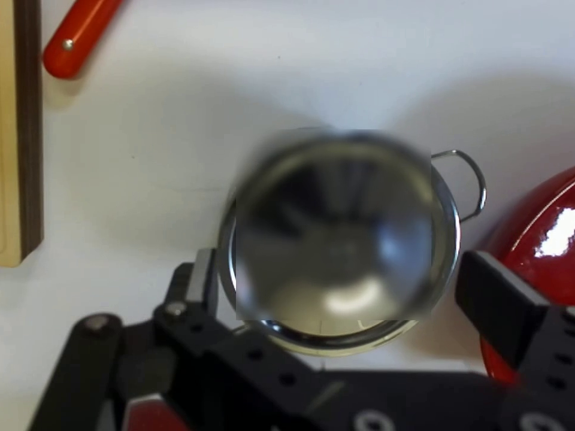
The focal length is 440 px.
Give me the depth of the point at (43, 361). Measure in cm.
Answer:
25.9 cm from the camera.
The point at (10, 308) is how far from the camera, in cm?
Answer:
Depth: 24.7 cm.
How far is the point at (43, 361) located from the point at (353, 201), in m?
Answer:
Somewhere around 0.215 m.
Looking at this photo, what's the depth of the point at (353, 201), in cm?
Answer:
Maybe 18.0 cm.
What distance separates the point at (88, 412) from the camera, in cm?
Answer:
I'd estimate 7.9 cm.
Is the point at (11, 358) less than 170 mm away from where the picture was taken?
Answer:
No
